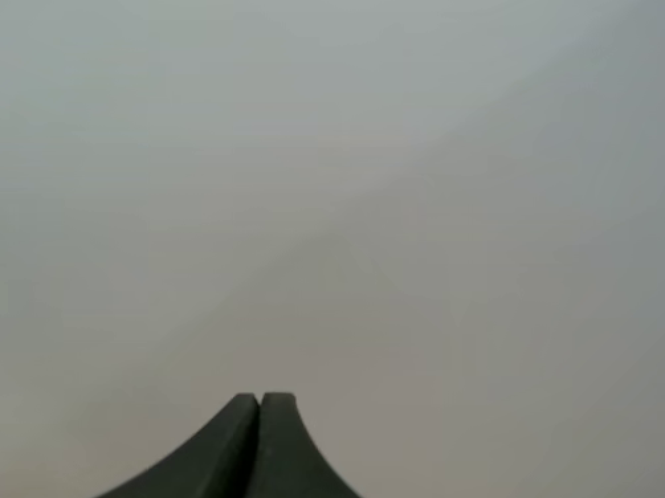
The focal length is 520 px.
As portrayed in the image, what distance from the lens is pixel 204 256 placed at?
1.139ft

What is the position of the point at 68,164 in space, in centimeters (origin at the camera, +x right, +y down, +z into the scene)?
(-17.4, -5.5, 33.5)

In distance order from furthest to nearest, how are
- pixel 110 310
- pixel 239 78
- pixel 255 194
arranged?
pixel 110 310 → pixel 255 194 → pixel 239 78

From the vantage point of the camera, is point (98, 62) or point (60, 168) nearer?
point (98, 62)

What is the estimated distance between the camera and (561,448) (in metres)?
0.363

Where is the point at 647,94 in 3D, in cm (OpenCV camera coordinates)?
(17.0, -8.3, 28.3)

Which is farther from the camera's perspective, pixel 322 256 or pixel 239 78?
pixel 322 256

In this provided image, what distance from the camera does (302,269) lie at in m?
0.342

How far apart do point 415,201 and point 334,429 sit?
0.184 metres

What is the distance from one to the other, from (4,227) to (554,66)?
1.212 ft

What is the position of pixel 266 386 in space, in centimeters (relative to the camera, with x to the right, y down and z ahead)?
(-4.9, 10.2, 37.6)

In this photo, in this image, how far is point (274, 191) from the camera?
1.070ft

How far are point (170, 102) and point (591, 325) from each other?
0.982 ft

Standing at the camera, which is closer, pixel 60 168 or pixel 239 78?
pixel 239 78

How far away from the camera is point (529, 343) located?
33.9 cm

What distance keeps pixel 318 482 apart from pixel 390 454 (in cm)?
33.8

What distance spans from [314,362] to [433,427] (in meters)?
0.100

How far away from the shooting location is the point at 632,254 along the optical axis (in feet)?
1.024

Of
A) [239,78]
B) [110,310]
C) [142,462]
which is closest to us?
[239,78]

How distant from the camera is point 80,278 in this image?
0.365 metres

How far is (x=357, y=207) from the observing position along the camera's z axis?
1.060 ft

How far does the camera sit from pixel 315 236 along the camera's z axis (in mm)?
333

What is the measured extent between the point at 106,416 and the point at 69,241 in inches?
5.90
